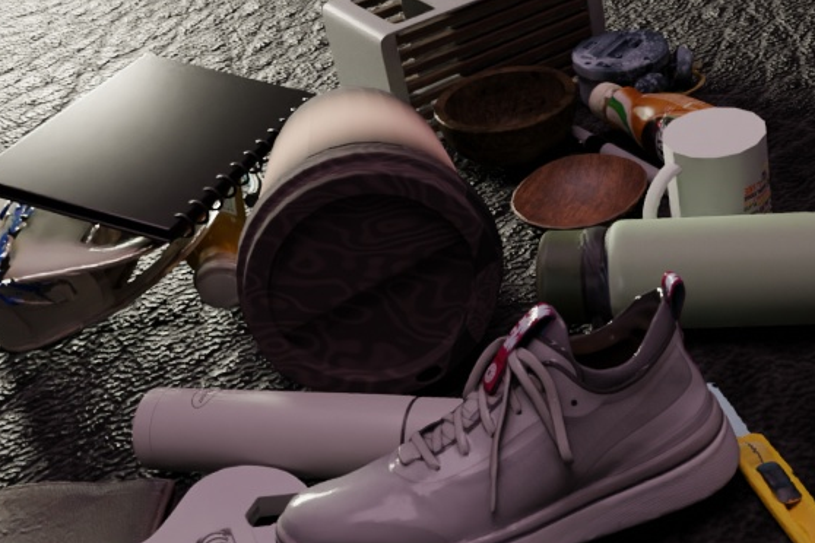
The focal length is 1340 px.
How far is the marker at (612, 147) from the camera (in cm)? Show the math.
Edge pixels: (574, 127), (659, 171)
True span across the view ≈ 7.9 cm
Span in the image = √((659 - 574)² + (171 - 127)²) = 96 px
Distance = focal length · true span / span in the image = 1340 · 7.9 / 96 = 110.3 cm
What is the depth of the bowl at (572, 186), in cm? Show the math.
Edge pixels: (511, 196), (650, 180)
True span across the view ≈ 11.0 cm
Span in the image = √((650 - 511)² + (196 - 180)²) = 140 px
Distance = focal length · true span / span in the image = 1340 · 11.0 / 140 = 105.3 cm
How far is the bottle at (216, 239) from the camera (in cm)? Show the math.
Edge pixels: (234, 187), (224, 310)
True span across the view ≈ 9.8 cm
Span in the image = √((234 - 224)² + (310 - 187)²) = 123 px
Distance = focal length · true span / span in the image = 1340 · 9.8 / 123 = 106.8 cm
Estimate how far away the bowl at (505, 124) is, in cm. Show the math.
Edge pixels: (435, 115), (573, 115)
True span across the view ≈ 11.8 cm
Span in the image = 573 - 435 = 138 px
Distance = focal length · true span / span in the image = 1340 · 11.8 / 138 = 114.6 cm
